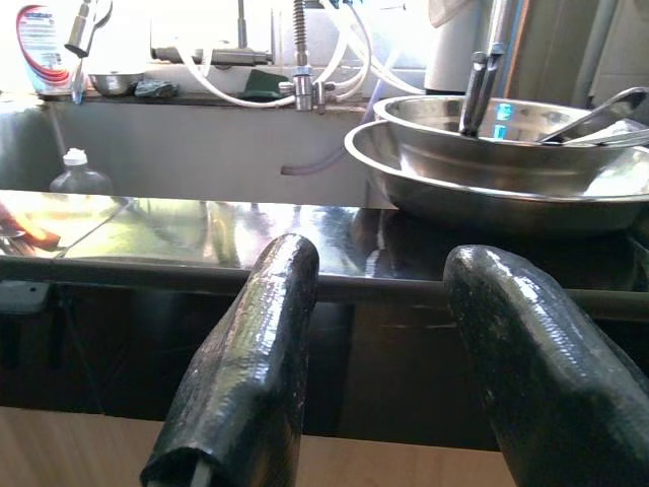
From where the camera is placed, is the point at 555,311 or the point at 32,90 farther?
the point at 32,90

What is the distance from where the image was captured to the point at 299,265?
0.269 feet

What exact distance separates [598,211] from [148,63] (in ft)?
1.947

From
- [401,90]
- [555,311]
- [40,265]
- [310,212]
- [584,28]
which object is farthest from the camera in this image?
[401,90]

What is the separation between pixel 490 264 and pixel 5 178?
0.622 meters

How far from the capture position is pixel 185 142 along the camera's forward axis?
1.923 feet

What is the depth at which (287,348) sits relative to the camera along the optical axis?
63 mm

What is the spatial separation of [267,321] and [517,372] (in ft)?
0.138

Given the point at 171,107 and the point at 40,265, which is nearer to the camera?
the point at 40,265

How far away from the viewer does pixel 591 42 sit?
33.7 cm

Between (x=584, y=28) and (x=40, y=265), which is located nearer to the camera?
(x=40, y=265)

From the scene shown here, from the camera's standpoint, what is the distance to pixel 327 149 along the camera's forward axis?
56.7cm

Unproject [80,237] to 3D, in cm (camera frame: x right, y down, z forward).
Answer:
(-12.2, 0.1, 20.3)

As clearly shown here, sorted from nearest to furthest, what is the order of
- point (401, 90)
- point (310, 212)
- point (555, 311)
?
point (555, 311) → point (310, 212) → point (401, 90)

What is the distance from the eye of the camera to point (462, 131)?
0.190m

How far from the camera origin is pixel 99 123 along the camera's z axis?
584 millimetres

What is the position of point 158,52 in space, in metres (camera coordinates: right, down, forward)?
(-0.226, -0.251, 0.553)

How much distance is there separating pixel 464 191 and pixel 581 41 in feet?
0.852

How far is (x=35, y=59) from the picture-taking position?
0.555 metres

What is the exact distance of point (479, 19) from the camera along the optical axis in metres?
0.414

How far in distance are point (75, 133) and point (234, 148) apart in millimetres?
237

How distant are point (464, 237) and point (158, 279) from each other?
0.145 metres

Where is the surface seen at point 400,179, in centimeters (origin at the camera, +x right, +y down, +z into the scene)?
(3.6, -2.8, 19.8)
